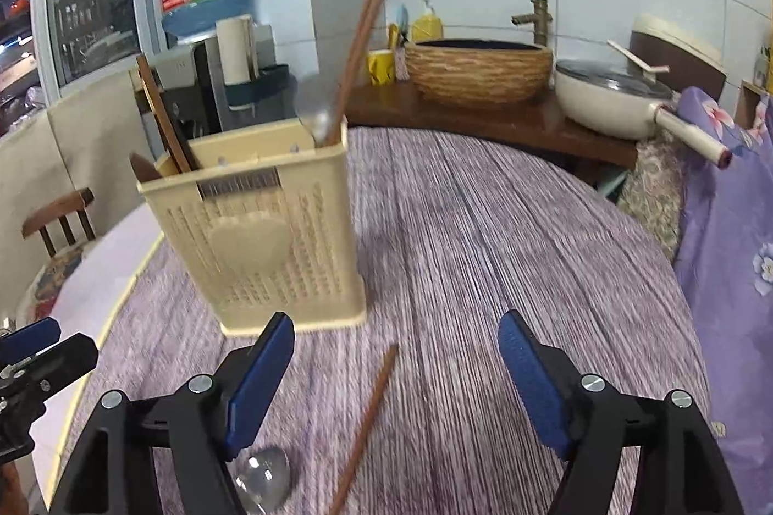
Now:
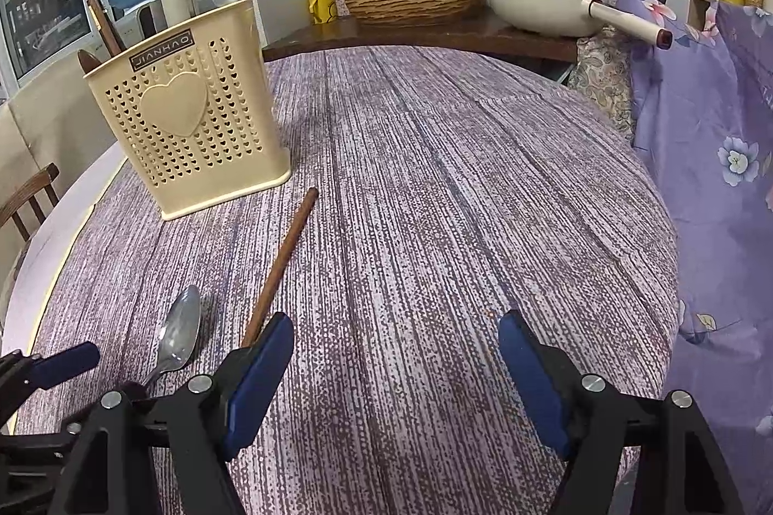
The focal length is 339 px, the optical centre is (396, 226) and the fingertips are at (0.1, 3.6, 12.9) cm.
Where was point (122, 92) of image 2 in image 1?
[186, 216]
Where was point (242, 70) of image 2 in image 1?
[337, 223]
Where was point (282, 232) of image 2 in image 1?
[363, 390]
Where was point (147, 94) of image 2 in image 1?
[220, 229]
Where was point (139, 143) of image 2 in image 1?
[205, 270]
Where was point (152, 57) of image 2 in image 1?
[226, 189]
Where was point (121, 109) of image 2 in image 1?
[185, 233]
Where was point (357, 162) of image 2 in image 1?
[436, 313]
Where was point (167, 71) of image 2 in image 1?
[245, 207]
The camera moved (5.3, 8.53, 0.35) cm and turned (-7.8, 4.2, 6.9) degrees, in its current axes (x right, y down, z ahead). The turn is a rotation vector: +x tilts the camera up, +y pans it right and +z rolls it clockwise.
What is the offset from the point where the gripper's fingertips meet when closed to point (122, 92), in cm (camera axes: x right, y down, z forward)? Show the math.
Match in image 1: (186, 216)
Lens distortion: too large to triangulate
Estimated depth: about 17.3 cm
Right of the camera: about -20.2 cm
Down from the camera: about -9.9 cm
From the fingertips = (right, down, depth) - fingertips = (-20.2, -9.9, 17.3) - (0.1, 3.6, 12.9) = (-20.3, -13.5, 4.4) cm
If I closed now, would that point be between the fingertips? no
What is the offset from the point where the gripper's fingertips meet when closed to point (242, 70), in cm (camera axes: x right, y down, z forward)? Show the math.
Match in image 1: (337, 223)
Lens distortion: too large to triangulate
Estimated depth: about 20.2 cm
Right of the camera: about -10.8 cm
Down from the camera: about -11.0 cm
From the fingertips = (right, down, depth) - fingertips = (-10.8, -11.0, 20.2) - (0.1, 3.6, 12.9) = (-10.9, -14.6, 7.3) cm
If I closed now, would that point be between the fingertips? no
